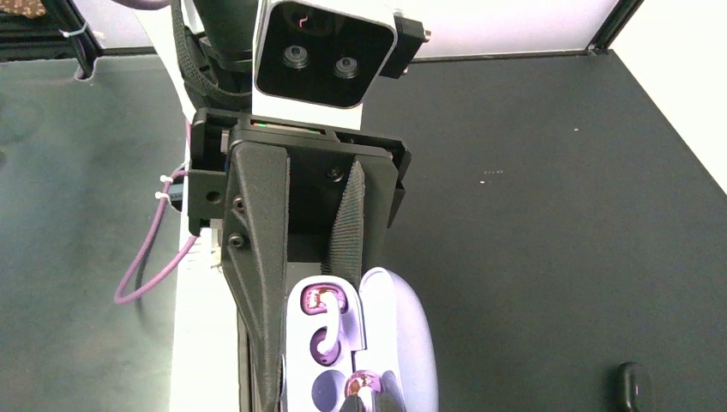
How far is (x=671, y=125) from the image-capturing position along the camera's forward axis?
2.208 feet

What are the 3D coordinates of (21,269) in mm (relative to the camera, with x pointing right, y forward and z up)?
(-407, 442, -76)

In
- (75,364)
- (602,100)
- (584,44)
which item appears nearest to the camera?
(75,364)

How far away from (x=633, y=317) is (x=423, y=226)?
0.30 m

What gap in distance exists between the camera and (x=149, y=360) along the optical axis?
1.325 feet

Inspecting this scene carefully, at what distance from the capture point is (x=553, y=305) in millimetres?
478

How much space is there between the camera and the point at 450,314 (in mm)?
462

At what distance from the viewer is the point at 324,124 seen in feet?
0.53

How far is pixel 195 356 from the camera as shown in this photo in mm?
410

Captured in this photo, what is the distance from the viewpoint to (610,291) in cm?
49.5

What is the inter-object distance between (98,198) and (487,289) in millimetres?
534

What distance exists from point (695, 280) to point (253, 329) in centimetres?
63.3

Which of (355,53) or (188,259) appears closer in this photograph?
(355,53)

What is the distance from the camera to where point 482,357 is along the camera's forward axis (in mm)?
440

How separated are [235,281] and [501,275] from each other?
41.4 centimetres

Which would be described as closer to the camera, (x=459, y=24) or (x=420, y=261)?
(x=420, y=261)

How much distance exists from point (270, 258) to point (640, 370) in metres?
0.49

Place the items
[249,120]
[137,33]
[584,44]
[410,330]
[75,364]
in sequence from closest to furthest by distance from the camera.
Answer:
[410,330] → [249,120] → [75,364] → [137,33] → [584,44]

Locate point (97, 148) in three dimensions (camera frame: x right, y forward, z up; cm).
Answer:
(-38.4, 53.8, 8.5)

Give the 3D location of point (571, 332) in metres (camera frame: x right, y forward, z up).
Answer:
(0.266, 0.463, -0.158)

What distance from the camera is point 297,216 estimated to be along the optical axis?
0.17 m

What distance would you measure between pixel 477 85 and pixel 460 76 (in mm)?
36

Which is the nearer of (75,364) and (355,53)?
(355,53)
